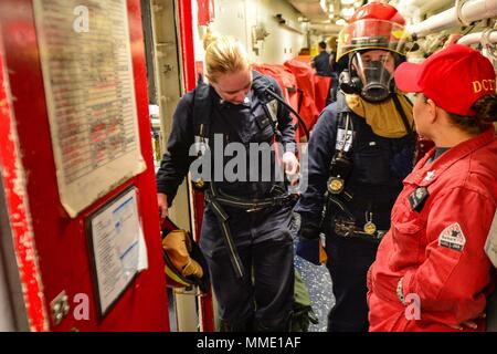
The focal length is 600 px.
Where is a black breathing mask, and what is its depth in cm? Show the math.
Position in the image: (368, 79)
Opposite edges: (342, 71), (394, 87)
Apparent size = sqrt((394 - 342)^2 + (87 - 71)^2) = 54 px
Real size: about 18.5 cm
Depth = focal length * real size / apparent size = 600 * 18.5 / 54 = 205.6 cm
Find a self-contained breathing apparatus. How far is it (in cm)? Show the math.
Position in the image: (202, 147)
Opposite edges: (235, 273), (255, 72)
Apparent size = sqrt((255 - 235)^2 + (273 - 72)^2) = 202 px
Real size: about 74.3 cm
Depth = focal length * real size / apparent size = 600 * 74.3 / 202 = 220.7 cm
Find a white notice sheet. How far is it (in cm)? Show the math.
Position in the image: (117, 248)
Opposite edges: (103, 314), (126, 193)
Apparent size = sqrt((126 - 103)^2 + (314 - 193)^2) = 123 px
Real size: about 29.5 cm
Depth = focal length * real size / apparent size = 600 * 29.5 / 123 = 143.9 cm
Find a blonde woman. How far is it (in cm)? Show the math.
Position in the image: (239, 189)
Opposite edges: (217, 39), (258, 329)
Apparent size = sqrt((258 - 217)^2 + (329 - 39)^2) = 293 px
Real size: about 108.0 cm
Depth = focal length * real size / apparent size = 600 * 108.0 / 293 = 221.2 cm
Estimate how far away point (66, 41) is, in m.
1.275
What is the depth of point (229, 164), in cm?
217.6
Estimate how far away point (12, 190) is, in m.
1.175
